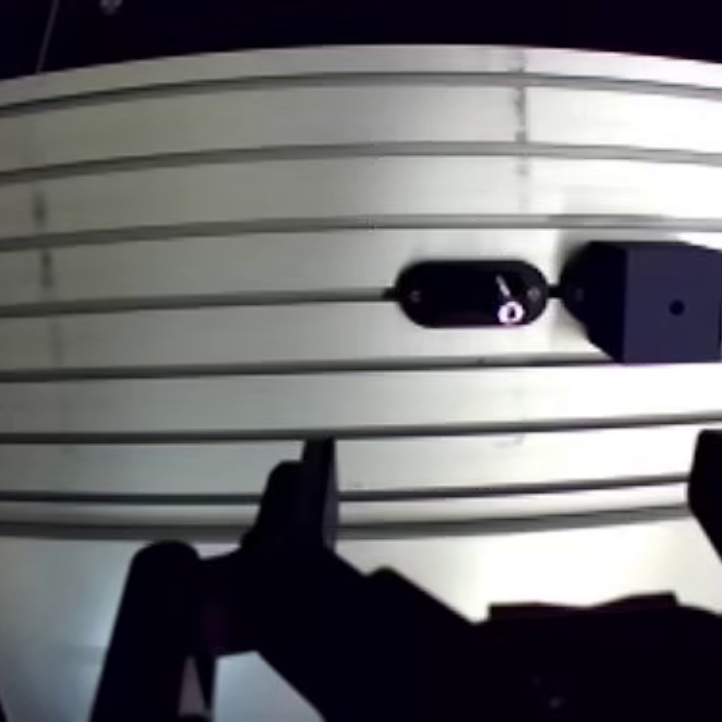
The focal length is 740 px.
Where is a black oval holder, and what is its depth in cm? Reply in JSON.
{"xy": [448, 296], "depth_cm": 49.3}
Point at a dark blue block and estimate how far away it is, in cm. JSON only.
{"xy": [649, 302], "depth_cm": 44.7}
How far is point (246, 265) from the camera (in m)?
0.501
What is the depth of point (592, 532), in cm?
54.9
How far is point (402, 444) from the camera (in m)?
0.537
